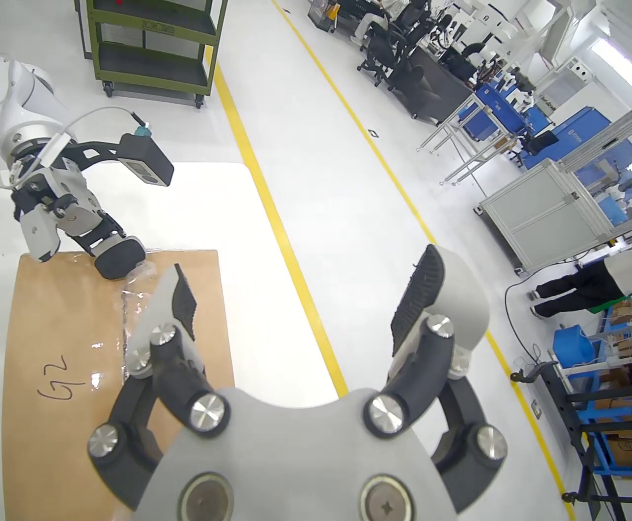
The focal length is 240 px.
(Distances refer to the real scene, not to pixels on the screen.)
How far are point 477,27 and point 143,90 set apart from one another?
4009 millimetres

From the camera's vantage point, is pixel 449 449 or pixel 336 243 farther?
pixel 336 243

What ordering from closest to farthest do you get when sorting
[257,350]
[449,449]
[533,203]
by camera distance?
[449,449] → [257,350] → [533,203]

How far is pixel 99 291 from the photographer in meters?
0.28

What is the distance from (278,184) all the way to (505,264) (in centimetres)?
273.8

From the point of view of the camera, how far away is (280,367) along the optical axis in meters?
0.47

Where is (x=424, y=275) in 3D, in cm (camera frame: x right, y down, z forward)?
(4.6, 0.9, 9.1)

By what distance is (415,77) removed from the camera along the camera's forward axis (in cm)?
301.3

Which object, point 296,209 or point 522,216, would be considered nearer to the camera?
point 296,209

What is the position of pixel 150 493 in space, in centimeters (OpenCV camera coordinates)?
(-3.2, 5.0, 4.3)

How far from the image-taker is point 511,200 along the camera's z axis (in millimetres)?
2585

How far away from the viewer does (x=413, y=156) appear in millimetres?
2670

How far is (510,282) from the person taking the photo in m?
2.40

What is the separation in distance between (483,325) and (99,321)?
36.1cm

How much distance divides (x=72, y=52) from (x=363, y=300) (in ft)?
7.56

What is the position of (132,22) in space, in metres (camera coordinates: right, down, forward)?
(-0.817, -1.084, 0.991)

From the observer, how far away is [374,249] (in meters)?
1.65

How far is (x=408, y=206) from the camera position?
2.12 metres

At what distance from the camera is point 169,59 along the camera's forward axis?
133.8 centimetres

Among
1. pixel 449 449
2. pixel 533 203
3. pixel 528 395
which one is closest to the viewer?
pixel 449 449

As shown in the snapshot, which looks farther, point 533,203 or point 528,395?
point 533,203

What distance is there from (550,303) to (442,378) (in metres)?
3.45

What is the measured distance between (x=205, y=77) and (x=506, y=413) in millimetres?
3002
